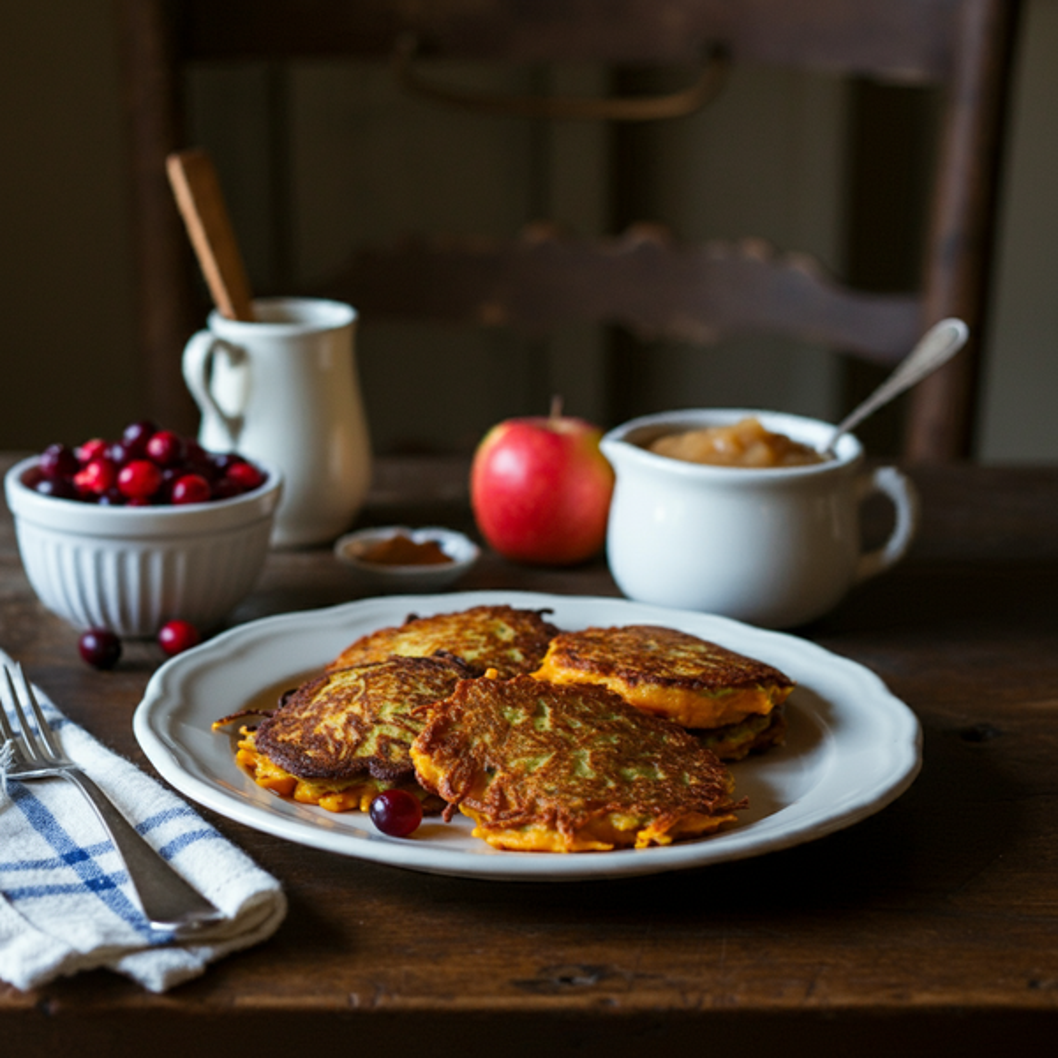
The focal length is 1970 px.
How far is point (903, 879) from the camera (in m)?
0.637
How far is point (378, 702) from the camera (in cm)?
67.8
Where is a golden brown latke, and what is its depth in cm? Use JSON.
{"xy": [566, 767], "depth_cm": 64.8}
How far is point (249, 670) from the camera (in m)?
0.752
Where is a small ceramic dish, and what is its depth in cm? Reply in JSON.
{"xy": [411, 572], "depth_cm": 87.1}
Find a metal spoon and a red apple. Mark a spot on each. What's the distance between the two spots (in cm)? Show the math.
Metal spoon: pixel (908, 372), depth ≈ 84.2 cm
Red apple: pixel (542, 489), depth ≈ 91.1 cm
Gap in the image plane ≈ 16.4 cm
Depth gap = 91.1 - 84.2 = 6.9 cm
Straight-line distance = sqrt(gap in the image plane^2 + depth gap^2) = sqrt(16.4^2 + 6.9^2) = 17.8 cm
